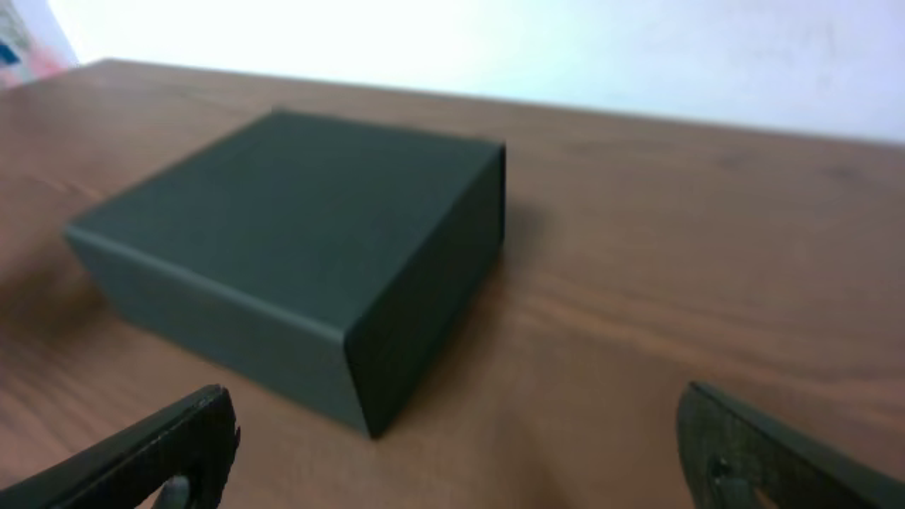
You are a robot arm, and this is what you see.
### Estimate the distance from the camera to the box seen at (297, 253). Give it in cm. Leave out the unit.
22.4

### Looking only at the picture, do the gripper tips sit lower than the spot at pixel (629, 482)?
no

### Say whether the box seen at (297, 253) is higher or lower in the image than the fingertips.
higher

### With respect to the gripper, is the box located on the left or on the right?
left

